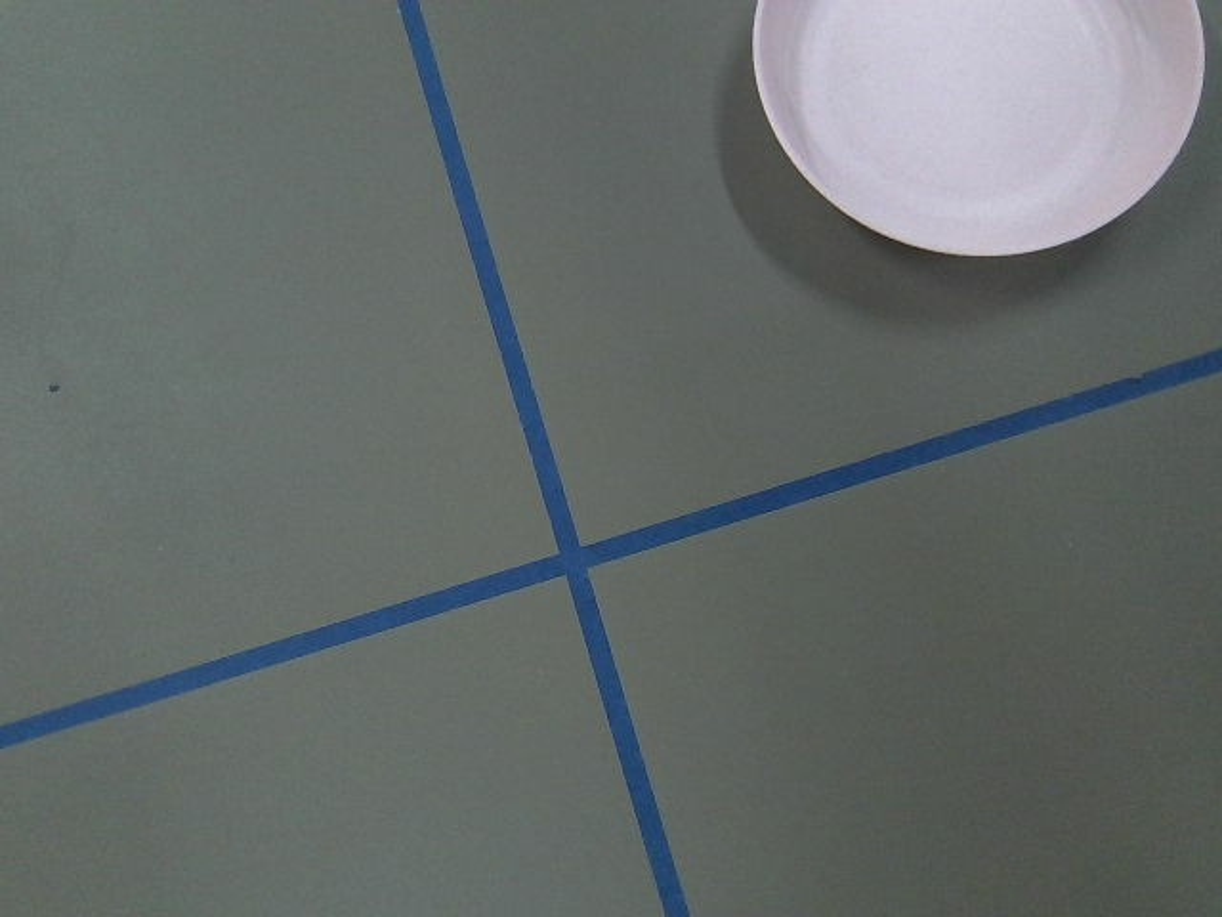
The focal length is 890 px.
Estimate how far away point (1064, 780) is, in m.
0.387
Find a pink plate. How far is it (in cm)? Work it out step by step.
Position in the image: (965, 125)
Edge pixels: (774, 127), (1190, 127)
Apparent span = 1190 - 774 = 416 px
Physical span ~ 18.2 cm
Distance from the camera = focal length * physical span / apparent span = 890 * 18.2 / 416 = 38.9 cm
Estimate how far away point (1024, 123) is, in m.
0.417
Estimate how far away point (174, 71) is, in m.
0.447
